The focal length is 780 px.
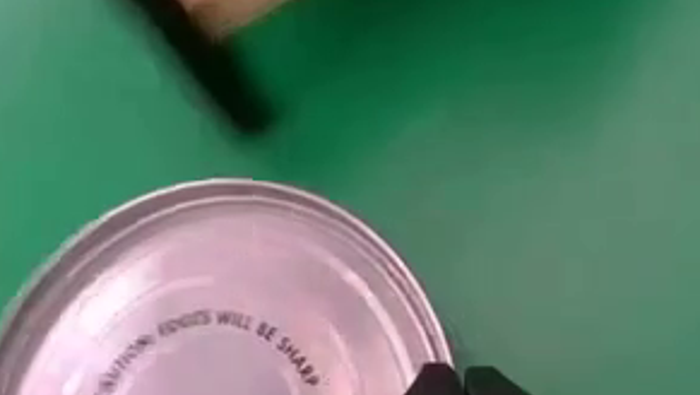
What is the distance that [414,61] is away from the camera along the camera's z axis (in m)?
0.179

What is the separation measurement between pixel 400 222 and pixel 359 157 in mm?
18

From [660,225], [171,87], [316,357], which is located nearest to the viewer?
[316,357]

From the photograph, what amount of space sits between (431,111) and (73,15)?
0.312 feet

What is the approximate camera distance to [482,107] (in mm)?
171

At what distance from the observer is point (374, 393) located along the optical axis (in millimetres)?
121

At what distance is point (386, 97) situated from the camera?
17.6 centimetres

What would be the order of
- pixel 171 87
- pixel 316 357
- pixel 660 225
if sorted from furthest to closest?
pixel 171 87 > pixel 660 225 > pixel 316 357

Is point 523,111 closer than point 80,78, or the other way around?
point 523,111

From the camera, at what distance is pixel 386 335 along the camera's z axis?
12.4cm

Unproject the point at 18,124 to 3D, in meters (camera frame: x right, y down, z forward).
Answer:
(-0.079, -0.017, 0.191)

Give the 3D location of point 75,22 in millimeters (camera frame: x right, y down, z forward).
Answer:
(-68, -43, 200)

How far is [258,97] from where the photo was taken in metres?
0.181

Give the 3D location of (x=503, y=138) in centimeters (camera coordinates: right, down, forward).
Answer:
(3.3, -1.2, 16.7)

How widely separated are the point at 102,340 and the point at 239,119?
2.30 inches

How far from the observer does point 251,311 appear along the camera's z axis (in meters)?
0.132

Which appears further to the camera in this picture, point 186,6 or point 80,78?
point 80,78

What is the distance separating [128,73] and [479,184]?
0.291 feet

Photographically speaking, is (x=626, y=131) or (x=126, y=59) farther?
(x=126, y=59)

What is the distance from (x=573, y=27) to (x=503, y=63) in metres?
0.017

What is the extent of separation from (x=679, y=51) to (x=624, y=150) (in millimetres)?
26

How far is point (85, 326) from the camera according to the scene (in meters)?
0.141

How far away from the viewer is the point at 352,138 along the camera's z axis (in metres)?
0.174
